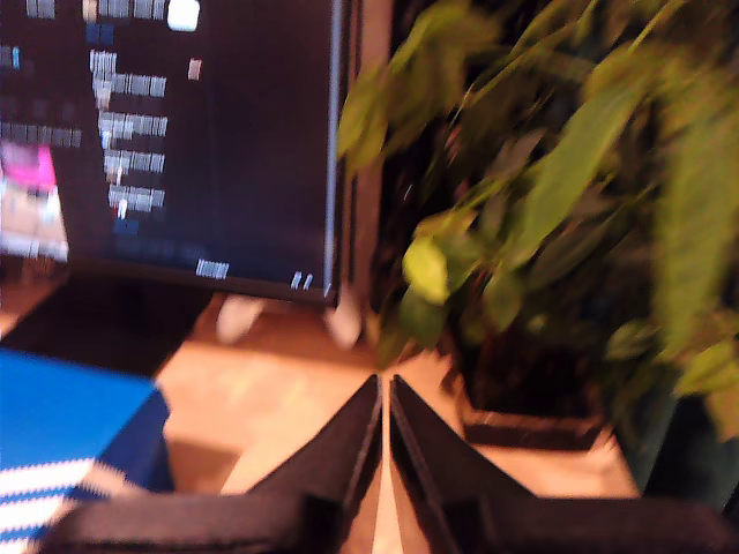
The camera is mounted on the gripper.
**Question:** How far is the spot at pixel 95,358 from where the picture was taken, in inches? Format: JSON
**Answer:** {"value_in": 21.5}

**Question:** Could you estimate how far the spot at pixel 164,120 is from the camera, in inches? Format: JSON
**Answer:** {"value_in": 16.1}

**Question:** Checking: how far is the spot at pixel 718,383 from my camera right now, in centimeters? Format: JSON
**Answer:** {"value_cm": 33.8}

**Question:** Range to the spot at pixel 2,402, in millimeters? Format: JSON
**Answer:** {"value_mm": 348}

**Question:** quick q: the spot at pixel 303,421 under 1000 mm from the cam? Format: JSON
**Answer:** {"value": true}

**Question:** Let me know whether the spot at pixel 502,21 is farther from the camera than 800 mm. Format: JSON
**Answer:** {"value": false}

